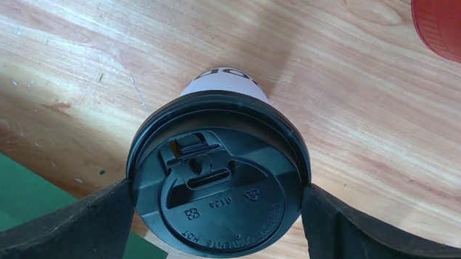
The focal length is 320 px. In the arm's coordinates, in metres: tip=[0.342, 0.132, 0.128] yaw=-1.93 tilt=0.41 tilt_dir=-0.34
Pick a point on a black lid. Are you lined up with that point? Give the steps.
Black lid: pixel (217, 166)
Spot straight below the gripper: (216, 186)
Offset right in the picture ≈ 0.001 m
Offset up in the picture ≈ 0.017 m
Picture right, in the arm's axes = (cos(yaw), sin(yaw)) = (cos(-1.93), sin(-1.93)) = (-0.352, -0.936)
Picture up, in the arm's axes = (-sin(yaw), cos(yaw)) = (0.936, -0.352)
Move = offset right * picture right + offset up * picture up = 0.001 * (-0.352, -0.936) + 0.017 * (0.936, -0.352) = (0.016, -0.007) m
New position = tip + move = (0.342, 0.132) + (0.016, -0.007) = (0.358, 0.125) m
Distance to move = sqrt(0.016^2 + (-0.007)^2) = 0.017 m
Lined up (within 0.02 m)? 0.017 < 0.02, so yes
